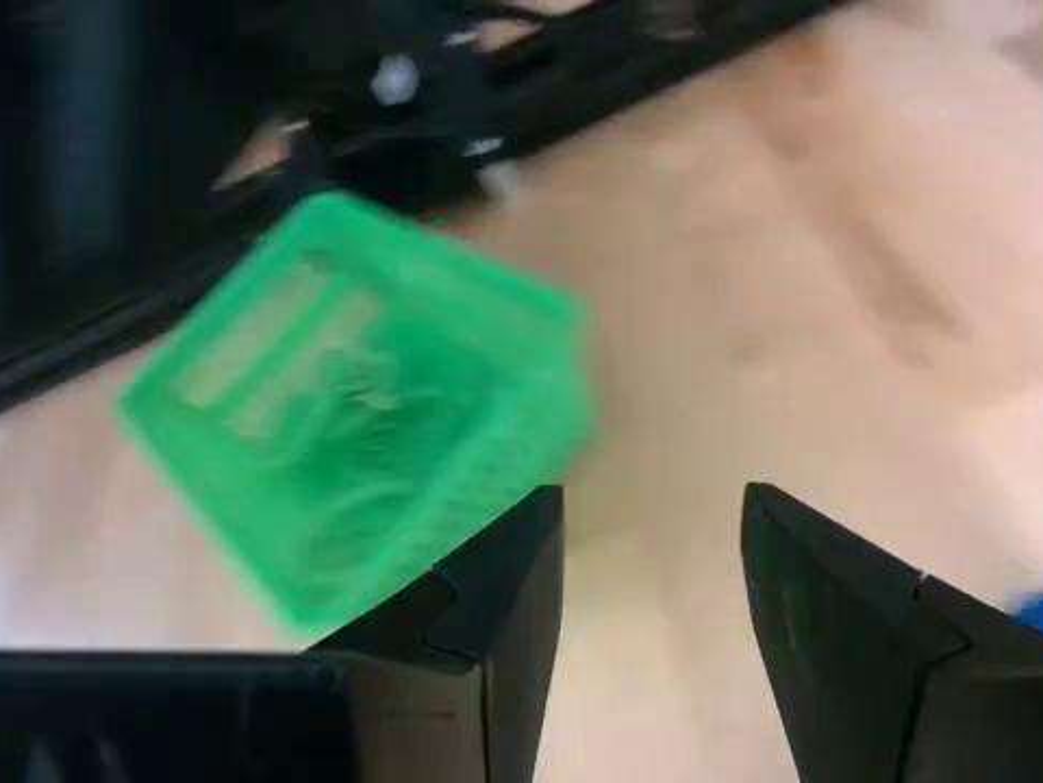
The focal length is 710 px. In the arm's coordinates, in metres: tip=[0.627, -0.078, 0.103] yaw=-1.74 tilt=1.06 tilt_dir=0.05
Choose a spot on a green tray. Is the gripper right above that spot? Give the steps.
Green tray: pixel (357, 403)
Where the gripper would land: (767, 686)
Offset right in the picture: about -0.130 m
Offset up in the picture: about 0.107 m
Picture right, in the arm's axes = (cos(yaw), sin(yaw)) = (cos(-1.74), sin(-1.74)) = (-0.168, -0.986)
Picture up, in the arm's axes = (-sin(yaw), cos(yaw)) = (0.986, -0.168)
Move = offset right * picture right + offset up * picture up = -0.130 * (-0.168, -0.986) + 0.107 * (0.986, -0.168) = (0.127, 0.110) m
Target = tip + move = (0.627, -0.078) + (0.127, 0.110) = (0.754, 0.032) m
Distance to move = sqrt(0.127^2 + 0.110^2) = 0.168 m
Lined up (within 0.02 m)? 0.168 >= 0.02, so no
